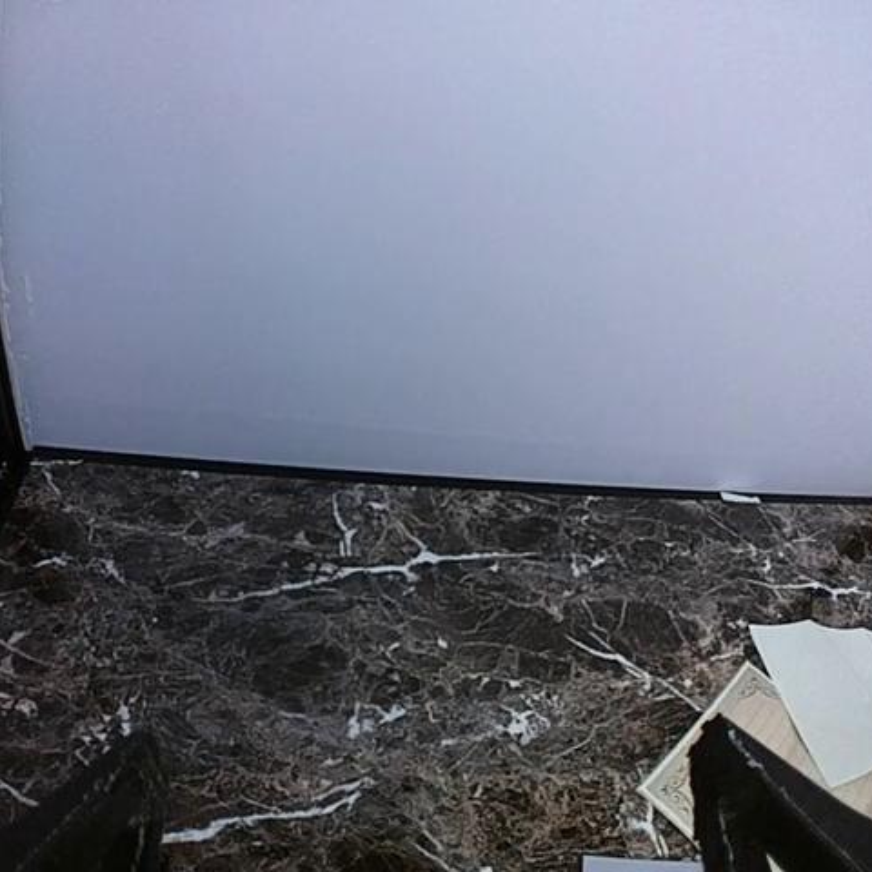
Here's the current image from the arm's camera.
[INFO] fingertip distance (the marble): 34.1 centimeters
